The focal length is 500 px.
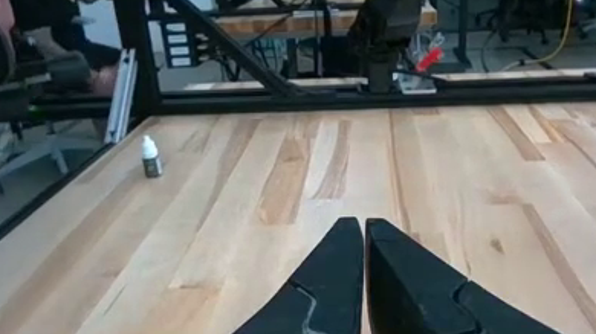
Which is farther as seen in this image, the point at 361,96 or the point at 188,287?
the point at 361,96

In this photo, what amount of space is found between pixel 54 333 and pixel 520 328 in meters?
0.363

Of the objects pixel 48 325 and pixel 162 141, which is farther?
pixel 162 141

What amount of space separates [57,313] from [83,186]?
23.0 centimetres

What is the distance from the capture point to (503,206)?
459mm

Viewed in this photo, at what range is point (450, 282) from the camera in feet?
0.248

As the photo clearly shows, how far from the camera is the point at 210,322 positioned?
1.152ft

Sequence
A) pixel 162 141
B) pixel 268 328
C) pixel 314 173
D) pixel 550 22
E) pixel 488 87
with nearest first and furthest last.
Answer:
pixel 268 328
pixel 314 173
pixel 162 141
pixel 488 87
pixel 550 22

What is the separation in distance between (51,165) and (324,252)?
696 millimetres

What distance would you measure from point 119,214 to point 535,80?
0.615 meters

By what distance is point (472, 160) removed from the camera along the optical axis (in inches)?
21.77

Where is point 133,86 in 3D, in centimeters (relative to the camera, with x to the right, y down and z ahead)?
(-24.5, -12.1, 76.9)

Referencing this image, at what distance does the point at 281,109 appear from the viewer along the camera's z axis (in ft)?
2.523

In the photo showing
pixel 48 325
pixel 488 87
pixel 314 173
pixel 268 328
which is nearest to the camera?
pixel 268 328

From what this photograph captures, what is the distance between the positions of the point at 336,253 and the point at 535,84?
2.468 ft

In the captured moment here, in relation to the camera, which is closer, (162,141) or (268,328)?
(268,328)

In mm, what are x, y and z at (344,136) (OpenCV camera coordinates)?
(61, -40, 656)

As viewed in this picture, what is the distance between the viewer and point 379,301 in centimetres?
9.0

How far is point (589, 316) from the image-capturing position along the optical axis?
12.62 inches

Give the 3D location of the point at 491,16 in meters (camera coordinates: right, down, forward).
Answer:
(1.339, -1.048, 3.419)

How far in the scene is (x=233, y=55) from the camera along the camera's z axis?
2.558 feet

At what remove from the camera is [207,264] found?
41.7 cm

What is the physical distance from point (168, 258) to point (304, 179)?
0.580 feet
